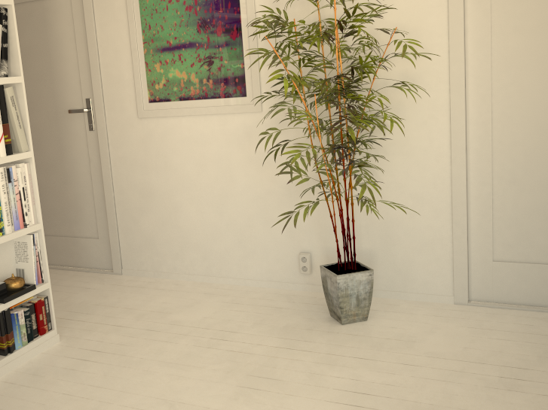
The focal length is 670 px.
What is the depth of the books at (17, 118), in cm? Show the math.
Edges: (6, 85), (22, 152)
True size ≈ 33.0 cm
Size in the image = √((22 - 6)² + (152 - 85)²) = 69 px
Depth = focal length · true size / size in the image = 670 · 33.0 / 69 = 320.4 cm
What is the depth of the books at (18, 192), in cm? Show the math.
Edges: (14, 164), (25, 227)
True size ≈ 31.1 cm
Size in the image = √((25 - 14)² + (227 - 164)²) = 64 px
Depth = focal length · true size / size in the image = 670 · 31.1 / 64 = 325.6 cm
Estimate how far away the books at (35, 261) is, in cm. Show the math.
Edges: (32, 234), (36, 284)
True size ≈ 25.0 cm
Size in the image = √((36 - 32)² + (284 - 234)²) = 50 px
Depth = focal length · true size / size in the image = 670 · 25.0 / 50 = 335.0 cm
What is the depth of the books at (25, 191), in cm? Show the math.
Edges: (18, 163), (31, 225)
True size ≈ 31.3 cm
Size in the image = √((31 - 18)² + (225 - 163)²) = 63 px
Depth = focal length · true size / size in the image = 670 · 31.3 / 63 = 332.9 cm
